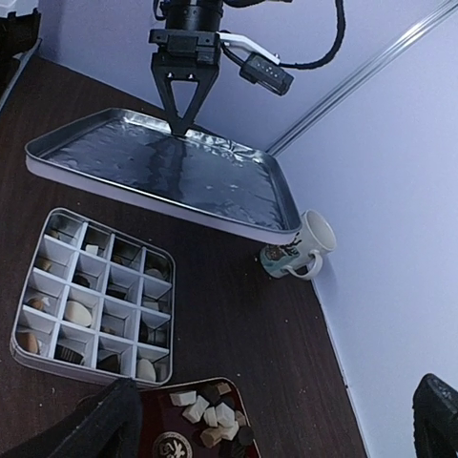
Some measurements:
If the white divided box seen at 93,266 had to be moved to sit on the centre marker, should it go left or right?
right
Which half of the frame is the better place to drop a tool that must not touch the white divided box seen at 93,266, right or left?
right
